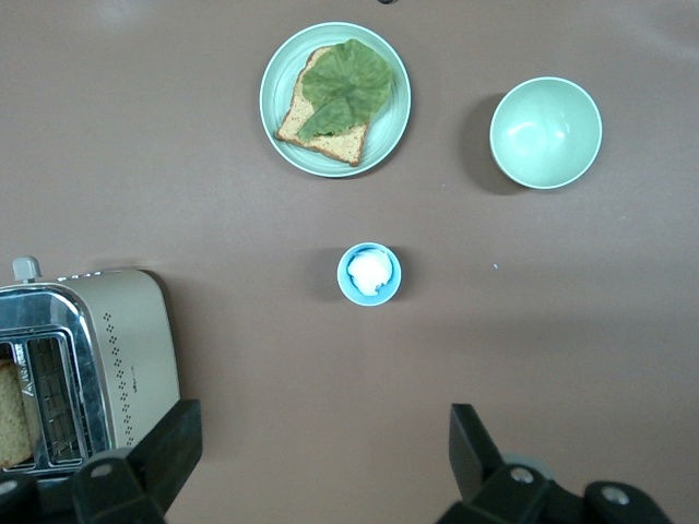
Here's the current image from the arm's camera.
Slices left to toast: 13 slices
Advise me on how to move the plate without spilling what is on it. Keep the plate level and move it slowly so the food on it doesn't slide off.
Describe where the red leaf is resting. The leaf is green rather than red, and it rests on a slice of bread.
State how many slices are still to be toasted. There are 13 slices left to toast.
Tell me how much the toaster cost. I can't tell what the toaster cost from a photo.
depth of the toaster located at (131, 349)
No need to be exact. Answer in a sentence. The distance from the camera to the toaster located at (131, 349) comes out to 20 in.
